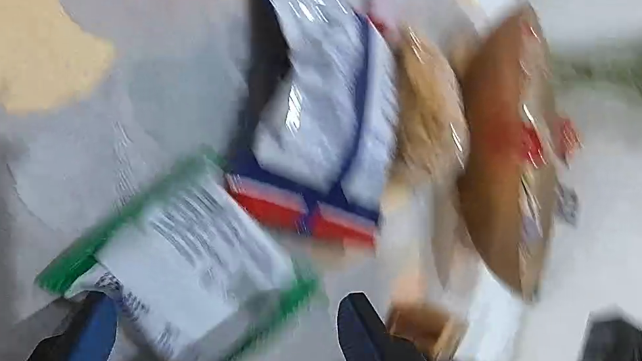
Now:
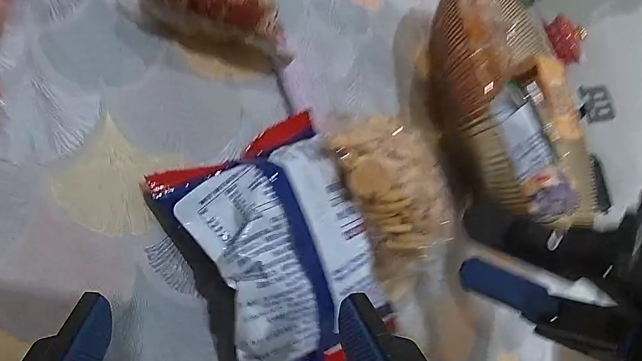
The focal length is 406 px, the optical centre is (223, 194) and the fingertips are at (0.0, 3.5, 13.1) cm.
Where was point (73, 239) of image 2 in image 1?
out of view
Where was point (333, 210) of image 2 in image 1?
[383, 90]
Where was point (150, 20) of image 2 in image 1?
out of view
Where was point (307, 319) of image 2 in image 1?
[335, 140]
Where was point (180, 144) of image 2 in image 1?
out of view
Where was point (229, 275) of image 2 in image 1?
[296, 52]
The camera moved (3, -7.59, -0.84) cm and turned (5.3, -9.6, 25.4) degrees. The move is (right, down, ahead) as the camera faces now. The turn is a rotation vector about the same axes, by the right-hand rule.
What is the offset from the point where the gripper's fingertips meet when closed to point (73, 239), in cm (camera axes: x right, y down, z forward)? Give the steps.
Same point in image 1: out of view, so can't triangulate
Depth by eye ~ 14.7 cm
Right of the camera ~ -5.7 cm
Down from the camera ~ 1.7 cm
Offset = (right, down, depth) - fingertips = (-5.7, 1.7, 14.7) - (0.0, 3.5, 13.1) = (-5.7, -1.8, 1.6) cm
Between the fingers? no
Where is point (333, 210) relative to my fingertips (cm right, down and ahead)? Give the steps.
Same point in image 1: (383, 90)
Lens distortion: too large to triangulate
Depth by eye ~ 17.0 cm
Right of the camera ~ 4.8 cm
Down from the camera ~ 0.7 cm
Offset = (right, down, depth) - fingertips = (4.8, 0.7, 17.0) - (0.0, 3.5, 13.1) = (4.8, -2.8, 3.9) cm
Between the fingers? no
